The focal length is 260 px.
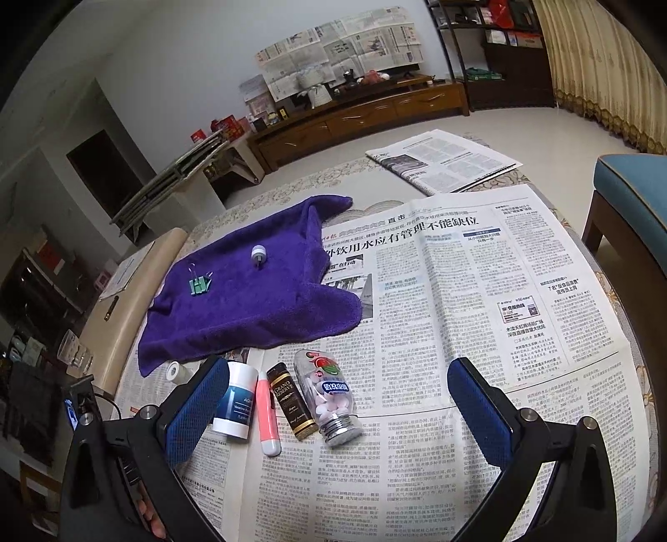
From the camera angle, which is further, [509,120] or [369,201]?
[509,120]

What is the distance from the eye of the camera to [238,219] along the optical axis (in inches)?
21.81

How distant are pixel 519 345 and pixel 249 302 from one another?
12.44 inches

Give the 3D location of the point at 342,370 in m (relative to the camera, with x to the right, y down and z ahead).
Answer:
(0.004, 0.079, 0.226)

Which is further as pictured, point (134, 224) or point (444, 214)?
point (134, 224)

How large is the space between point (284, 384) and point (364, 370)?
7.6cm

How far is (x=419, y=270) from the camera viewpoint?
0.27 m

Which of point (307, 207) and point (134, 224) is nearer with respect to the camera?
point (307, 207)

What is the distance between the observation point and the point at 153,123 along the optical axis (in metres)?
1.89

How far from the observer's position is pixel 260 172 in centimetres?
201.4

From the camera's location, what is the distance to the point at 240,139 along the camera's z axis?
184.4cm

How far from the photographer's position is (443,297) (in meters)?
0.23

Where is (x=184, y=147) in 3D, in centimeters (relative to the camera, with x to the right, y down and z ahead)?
(-168.7, -150.4, 215.3)

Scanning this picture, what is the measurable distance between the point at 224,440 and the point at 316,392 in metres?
0.13

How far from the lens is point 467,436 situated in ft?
0.48

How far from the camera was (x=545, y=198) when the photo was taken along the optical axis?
0.834ft

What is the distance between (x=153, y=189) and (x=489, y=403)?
171.3cm
